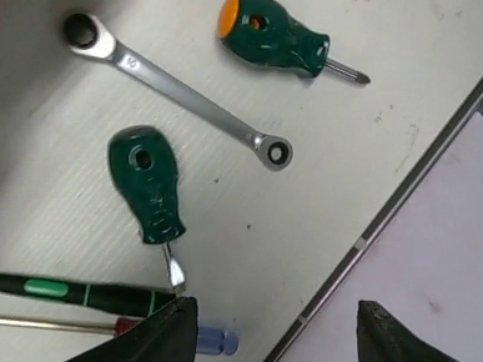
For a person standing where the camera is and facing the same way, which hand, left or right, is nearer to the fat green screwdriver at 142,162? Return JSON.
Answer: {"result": "left"}
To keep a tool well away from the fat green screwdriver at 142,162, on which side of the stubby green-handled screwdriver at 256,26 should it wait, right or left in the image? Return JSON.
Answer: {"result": "right"}
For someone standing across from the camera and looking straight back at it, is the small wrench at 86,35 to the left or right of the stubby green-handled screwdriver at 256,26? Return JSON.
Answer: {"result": "right"}
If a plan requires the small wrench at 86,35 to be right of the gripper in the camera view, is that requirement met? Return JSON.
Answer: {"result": "no"}
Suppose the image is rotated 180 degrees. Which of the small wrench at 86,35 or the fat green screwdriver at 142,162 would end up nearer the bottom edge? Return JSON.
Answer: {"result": "the small wrench"}
